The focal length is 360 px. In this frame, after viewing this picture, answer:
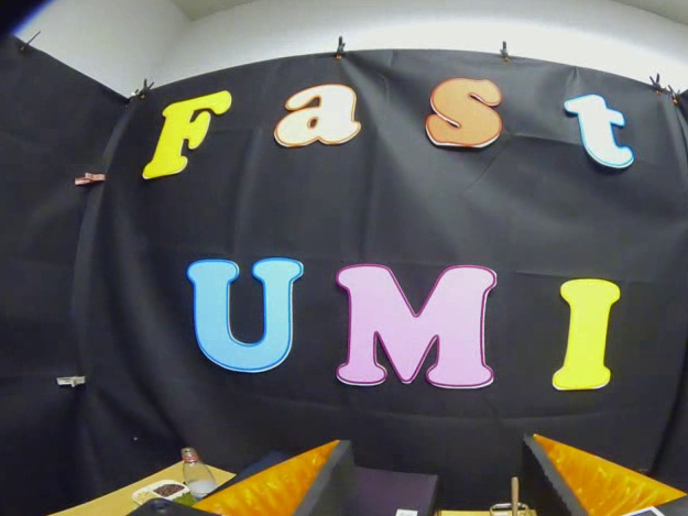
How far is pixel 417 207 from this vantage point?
813 mm

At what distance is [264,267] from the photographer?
0.89 metres

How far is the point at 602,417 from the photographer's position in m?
0.63

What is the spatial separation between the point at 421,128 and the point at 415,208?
0.867ft

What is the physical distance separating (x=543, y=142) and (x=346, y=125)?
531 mm

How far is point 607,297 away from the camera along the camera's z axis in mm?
675

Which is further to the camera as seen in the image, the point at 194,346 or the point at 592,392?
the point at 194,346

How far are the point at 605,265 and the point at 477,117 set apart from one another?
0.56 metres

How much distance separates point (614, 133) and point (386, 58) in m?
0.72

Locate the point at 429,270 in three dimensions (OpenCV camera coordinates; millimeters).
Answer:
(193, 31, 787)

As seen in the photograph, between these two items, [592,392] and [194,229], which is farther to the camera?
[194,229]

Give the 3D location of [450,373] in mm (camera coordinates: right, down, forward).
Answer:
(231, 299, 733)

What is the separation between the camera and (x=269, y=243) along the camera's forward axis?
906mm

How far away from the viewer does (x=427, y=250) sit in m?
0.80

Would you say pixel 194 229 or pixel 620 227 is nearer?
pixel 620 227

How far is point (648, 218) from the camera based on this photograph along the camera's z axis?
0.69m

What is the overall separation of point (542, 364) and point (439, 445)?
0.34 m

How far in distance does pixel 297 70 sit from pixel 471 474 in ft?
4.71

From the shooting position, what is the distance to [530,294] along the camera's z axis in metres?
0.73

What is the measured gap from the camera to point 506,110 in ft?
2.68

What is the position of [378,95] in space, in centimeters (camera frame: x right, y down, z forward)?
(6.6, -53.0, 90.7)
